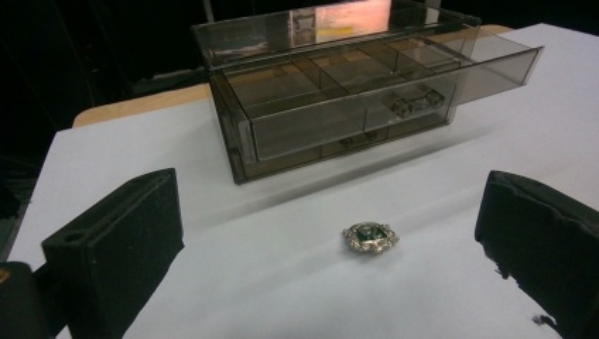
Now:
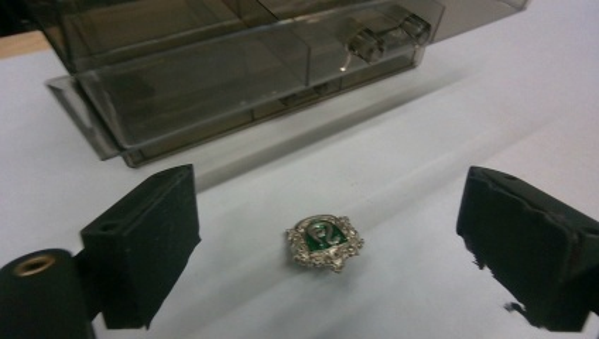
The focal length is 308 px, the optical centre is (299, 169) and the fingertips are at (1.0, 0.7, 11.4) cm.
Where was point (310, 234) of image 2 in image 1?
[361, 232]
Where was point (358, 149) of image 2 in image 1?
[398, 181]
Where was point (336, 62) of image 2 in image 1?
[383, 117]
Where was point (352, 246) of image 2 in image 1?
[390, 240]
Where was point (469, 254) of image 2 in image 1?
[491, 262]
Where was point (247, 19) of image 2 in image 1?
[325, 89]
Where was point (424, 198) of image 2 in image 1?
[448, 218]
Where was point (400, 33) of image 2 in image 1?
[424, 100]
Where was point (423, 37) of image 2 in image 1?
[439, 103]
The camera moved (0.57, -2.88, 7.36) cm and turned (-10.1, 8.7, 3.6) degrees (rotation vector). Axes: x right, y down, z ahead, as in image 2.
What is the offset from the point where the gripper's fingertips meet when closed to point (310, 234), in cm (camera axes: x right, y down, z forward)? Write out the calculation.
In image 1: (361, 232)
Lens distortion: small
Corrected for the turn = (361, 232) rotated by (10.1, -8.7, -3.6) degrees = (315, 174)
Parallax in y = 174 − 234 = -60 px
Pixels from centre = 174 − 169 = 5 px
Depth = (focal length × move down − pixels from centre × move ahead) ÷ parallax = (308 × (-2.88) − 5 × 7.36) ÷ (-60) = (-887.04 − 36.8) ÷ (-60) = -923.84 ÷ (-60) = 15.4 cm
Right of the camera = (x − centre x) × depth ÷ focal length = (310 − 299) × 15.4 ÷ 308 = 0.6 cm
Down from the camera = (y − centre y) × depth ÷ focal length = (234 − 169) × 15.4 ÷ 308 = 3.2 cm
From the fingertips = (right, down, depth) − fingertips = (0.6, 3.2, 15.4) − (1.0, 0.7, 11.4) = (-0.4, 2.5, 4.0) cm
Between the fingers? no
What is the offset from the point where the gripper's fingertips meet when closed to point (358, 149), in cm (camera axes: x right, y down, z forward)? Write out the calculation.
In image 1: (398, 181)
Lens distortion: small
Corrected for the turn = (398, 181) rotated by (10.1, -8.7, -3.6) degrees = (348, 122)
Parallax in y = 122 − 149 = -27 px
Pixels from centre = 122 − 169 = -47 px
Depth = (focal length × move down − pixels from centre × move ahead) ÷ parallax = (308 × (-2.88) − (-47) × 7.36) ÷ (-27) = (-887.04 − (-345.92)) ÷ (-27) = -541.12 ÷ (-27) = 20.0 cm
Right of the camera = (x − centre x) × depth ÷ focal length = (358 − 299) × 20.0 ÷ 308 = 3.8 cm
Down from the camera = (y − centre y) × depth ÷ focal length = (149 − 169) × 20.0 ÷ 308 = -1.3 cm
From the fingertips = (right, down, depth) − fingertips = (3.8, -1.3, 20.0) − (1.0, 0.7, 11.4) = (2.8, -2.0, 8.6) cm
Between the fingers? no
